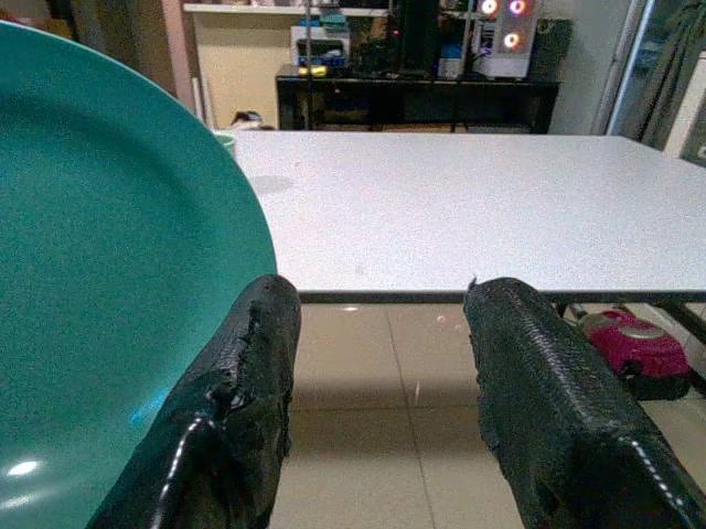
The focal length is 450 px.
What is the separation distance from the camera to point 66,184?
17.0cm

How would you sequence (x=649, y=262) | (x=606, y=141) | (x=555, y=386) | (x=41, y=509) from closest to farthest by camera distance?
(x=555, y=386) → (x=41, y=509) → (x=649, y=262) → (x=606, y=141)

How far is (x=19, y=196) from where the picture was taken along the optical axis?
162 millimetres

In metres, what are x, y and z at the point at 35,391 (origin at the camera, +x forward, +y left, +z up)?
(0.168, 0.118, -0.049)

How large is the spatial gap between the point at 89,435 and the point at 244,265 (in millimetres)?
89

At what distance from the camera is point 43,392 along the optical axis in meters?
0.169

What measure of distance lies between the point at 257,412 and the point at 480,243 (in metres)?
0.463

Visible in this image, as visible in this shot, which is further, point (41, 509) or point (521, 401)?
point (41, 509)

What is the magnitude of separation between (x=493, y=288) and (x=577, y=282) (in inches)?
15.30

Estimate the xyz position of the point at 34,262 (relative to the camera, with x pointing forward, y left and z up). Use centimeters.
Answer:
(16.4, 11.5, -0.1)

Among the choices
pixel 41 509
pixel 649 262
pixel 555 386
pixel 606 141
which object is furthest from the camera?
pixel 606 141

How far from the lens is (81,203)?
0.172 meters

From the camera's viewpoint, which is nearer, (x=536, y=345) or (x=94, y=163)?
(x=536, y=345)

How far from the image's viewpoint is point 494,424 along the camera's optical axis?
0.076 meters

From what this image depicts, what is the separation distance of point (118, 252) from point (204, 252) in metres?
0.033

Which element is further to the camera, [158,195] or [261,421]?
[158,195]

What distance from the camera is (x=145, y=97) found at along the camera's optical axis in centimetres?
16.7

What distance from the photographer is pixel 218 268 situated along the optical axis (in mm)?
194

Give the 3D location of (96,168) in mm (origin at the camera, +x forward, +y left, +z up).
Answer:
(173, 98, 36)

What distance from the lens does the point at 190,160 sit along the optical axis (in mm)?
181

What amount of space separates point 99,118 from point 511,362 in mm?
167

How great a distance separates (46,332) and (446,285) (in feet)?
1.028

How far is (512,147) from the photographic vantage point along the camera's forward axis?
92.3 centimetres
